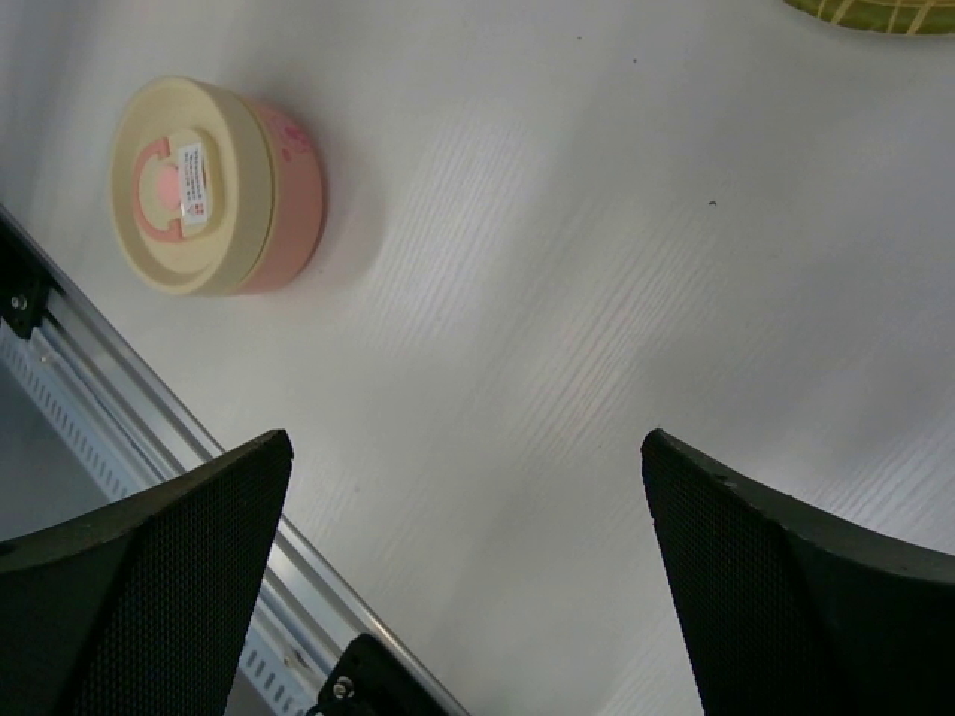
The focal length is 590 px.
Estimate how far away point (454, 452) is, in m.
0.317
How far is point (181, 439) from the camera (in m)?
0.436
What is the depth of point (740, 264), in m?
0.239
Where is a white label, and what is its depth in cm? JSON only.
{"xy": [194, 197], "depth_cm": 30.4}
